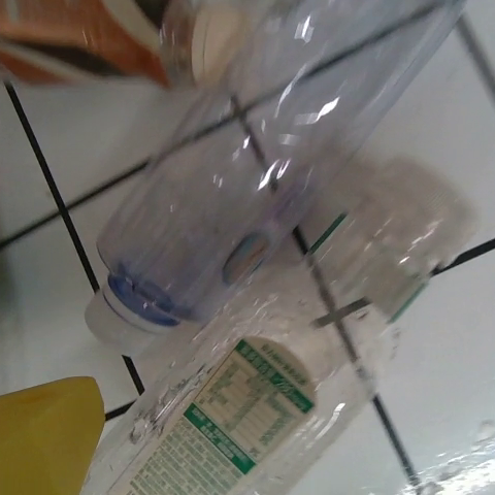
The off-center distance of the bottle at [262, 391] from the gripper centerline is 1.2 centimeters to the left.
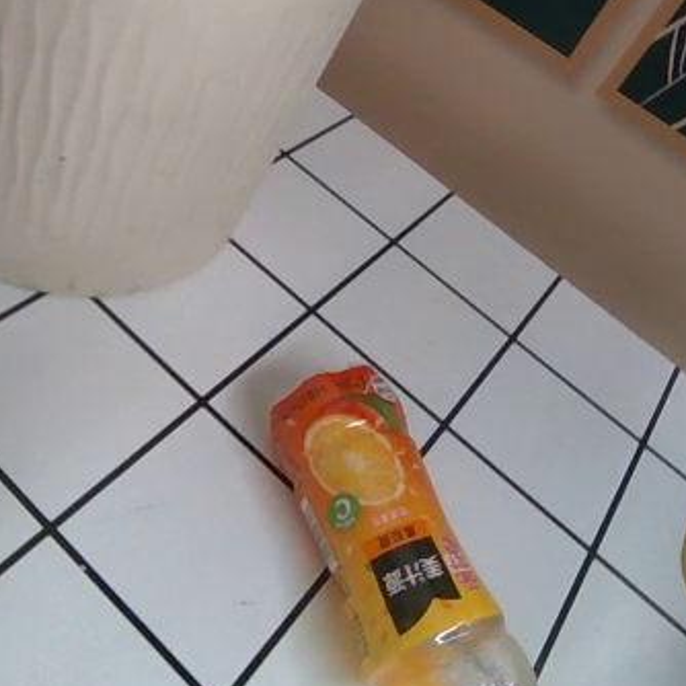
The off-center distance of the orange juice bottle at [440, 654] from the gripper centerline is 6.1 centimeters to the right.
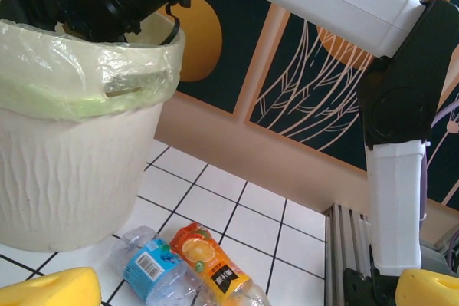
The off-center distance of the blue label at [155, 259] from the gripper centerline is 11.3 centimeters to the left.
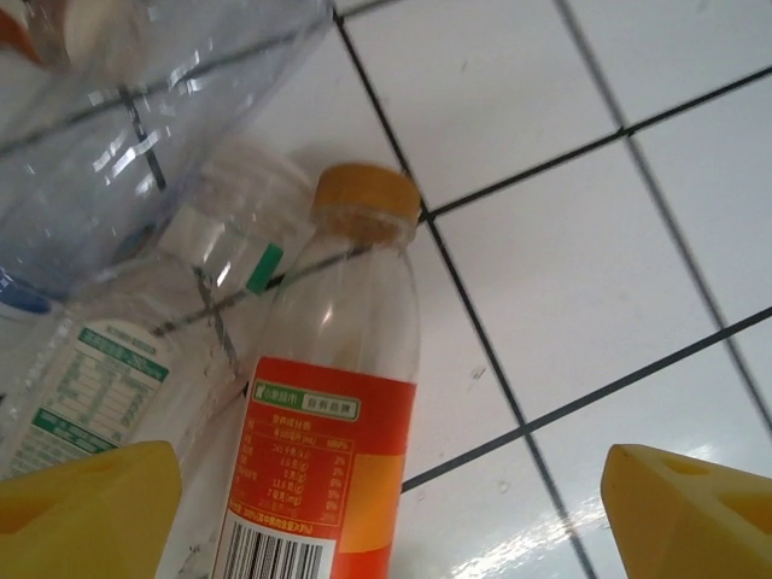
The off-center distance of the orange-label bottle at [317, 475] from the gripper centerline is 2.1 centimeters to the left.
